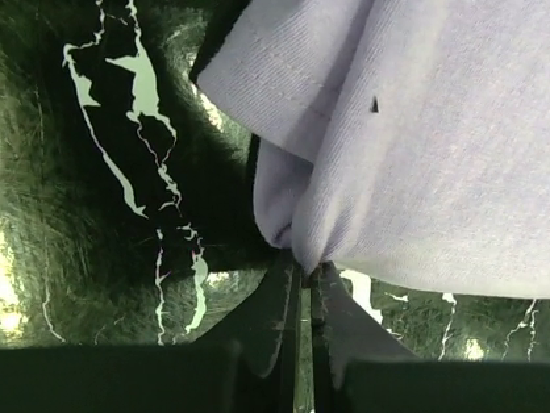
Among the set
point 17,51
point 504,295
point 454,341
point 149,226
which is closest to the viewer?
point 17,51

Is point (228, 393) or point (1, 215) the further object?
point (1, 215)

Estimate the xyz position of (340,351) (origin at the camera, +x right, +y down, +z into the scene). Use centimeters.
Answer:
(1.0, 2.2, 7.9)

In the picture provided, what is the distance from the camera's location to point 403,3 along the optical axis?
0.113 meters

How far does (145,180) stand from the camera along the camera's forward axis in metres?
0.130

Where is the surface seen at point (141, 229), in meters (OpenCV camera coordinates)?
(-0.034, 0.006, 0.135)

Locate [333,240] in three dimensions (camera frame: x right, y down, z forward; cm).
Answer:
(1.6, 0.9, 13.6)

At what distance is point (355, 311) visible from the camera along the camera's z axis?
0.099 m

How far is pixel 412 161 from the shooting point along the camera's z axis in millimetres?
137

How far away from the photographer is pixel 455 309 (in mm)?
190

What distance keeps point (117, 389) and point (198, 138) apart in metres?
0.101

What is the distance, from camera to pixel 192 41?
0.394ft

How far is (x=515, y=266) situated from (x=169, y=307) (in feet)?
0.353

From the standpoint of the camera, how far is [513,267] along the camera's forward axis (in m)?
0.159

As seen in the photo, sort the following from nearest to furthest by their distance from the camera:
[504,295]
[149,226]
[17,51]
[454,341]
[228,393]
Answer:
[228,393] < [17,51] < [149,226] < [504,295] < [454,341]

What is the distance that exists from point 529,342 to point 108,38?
20.4cm

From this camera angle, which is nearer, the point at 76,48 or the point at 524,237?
the point at 76,48

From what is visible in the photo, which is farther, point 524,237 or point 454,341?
point 454,341

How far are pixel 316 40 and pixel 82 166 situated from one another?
6.2cm

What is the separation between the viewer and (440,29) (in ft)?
0.402

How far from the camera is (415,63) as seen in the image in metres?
0.123

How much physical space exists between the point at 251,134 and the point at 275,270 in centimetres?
3.6

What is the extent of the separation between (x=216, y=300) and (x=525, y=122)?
103 mm
